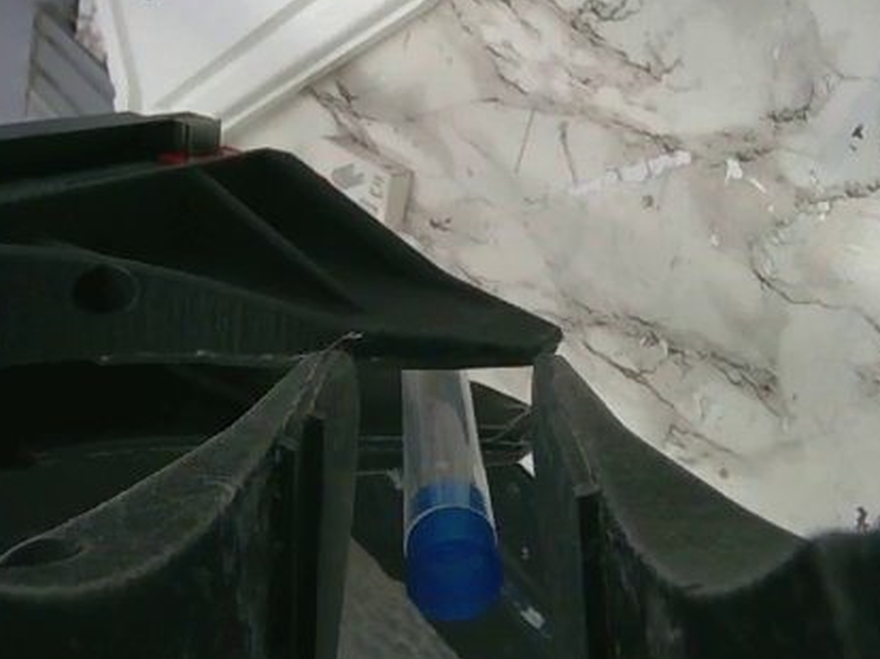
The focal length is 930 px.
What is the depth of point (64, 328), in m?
0.15
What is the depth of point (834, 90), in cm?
30.6
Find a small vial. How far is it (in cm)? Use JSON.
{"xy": [453, 560], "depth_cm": 12.1}
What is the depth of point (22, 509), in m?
0.15
